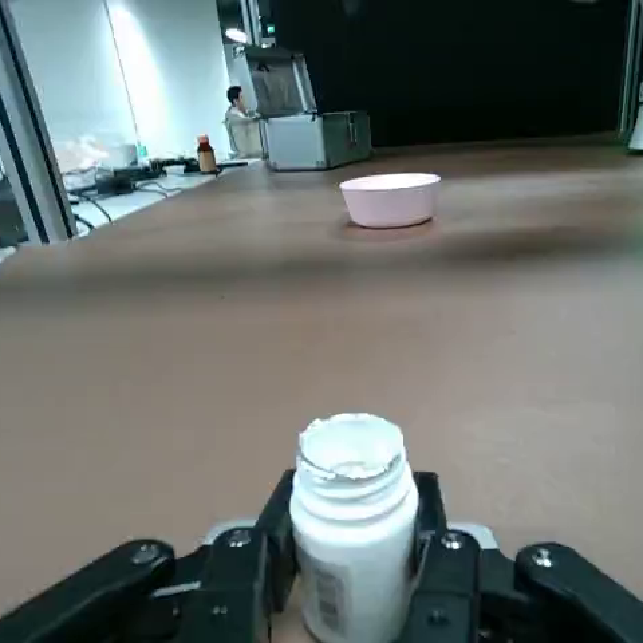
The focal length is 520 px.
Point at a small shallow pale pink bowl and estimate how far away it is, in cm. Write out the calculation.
Pixel: (379, 200)
Opposite edges: (345, 203), (436, 198)
Size in the image = sqrt((436 - 345)**2 + (203 - 198)**2) = 91 px
Actual size ~ 10.5 cm
Depth = focal length * actual size / size in the image = 520 * 10.5 / 91 = 60.0 cm
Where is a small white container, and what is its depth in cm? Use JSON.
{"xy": [352, 508], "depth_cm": 11.9}
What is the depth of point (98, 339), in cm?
35.4
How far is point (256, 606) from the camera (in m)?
0.088
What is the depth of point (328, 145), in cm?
119.8
